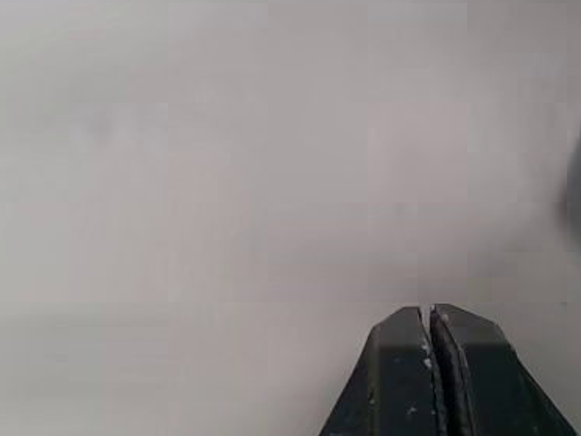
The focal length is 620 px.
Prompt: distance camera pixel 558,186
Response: 10.5 cm

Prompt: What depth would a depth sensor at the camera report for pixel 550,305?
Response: 9.5 cm

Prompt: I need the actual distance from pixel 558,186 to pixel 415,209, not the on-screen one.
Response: 2.6 cm

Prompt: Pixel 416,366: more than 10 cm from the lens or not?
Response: No

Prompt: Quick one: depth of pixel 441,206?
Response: 10.7 cm

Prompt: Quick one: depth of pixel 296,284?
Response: 10.3 cm

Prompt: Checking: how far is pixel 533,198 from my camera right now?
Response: 10.5 cm

